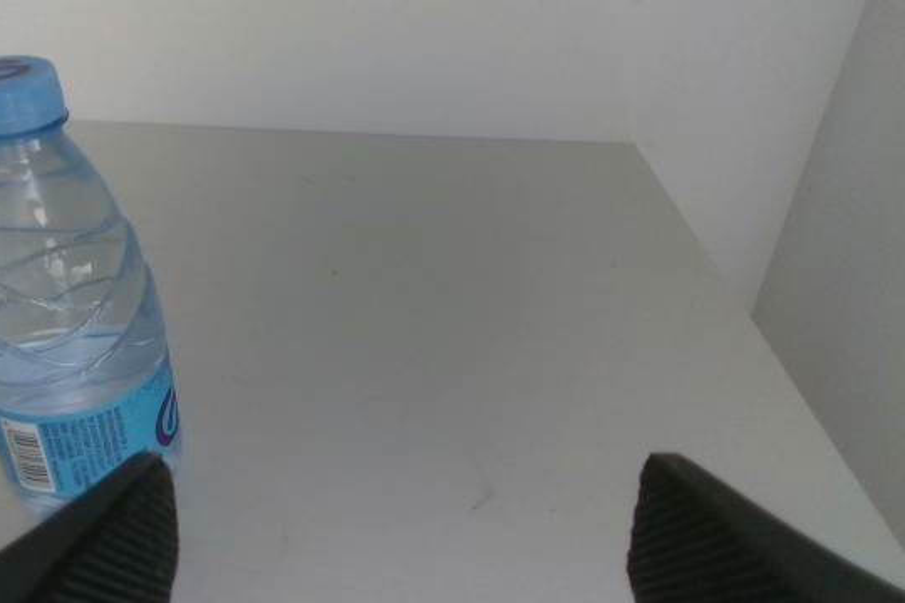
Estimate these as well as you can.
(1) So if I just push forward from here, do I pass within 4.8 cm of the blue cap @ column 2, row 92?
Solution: No.
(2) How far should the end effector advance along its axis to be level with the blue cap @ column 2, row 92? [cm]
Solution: About 10.9 cm.
